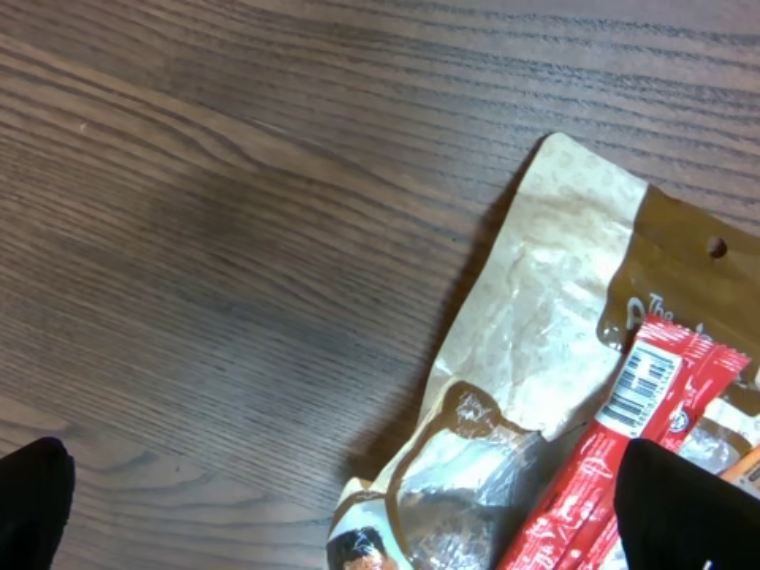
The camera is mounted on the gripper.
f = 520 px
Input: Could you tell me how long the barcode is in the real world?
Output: Around 3 centimetres.
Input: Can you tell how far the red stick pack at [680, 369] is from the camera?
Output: Around 17 centimetres.
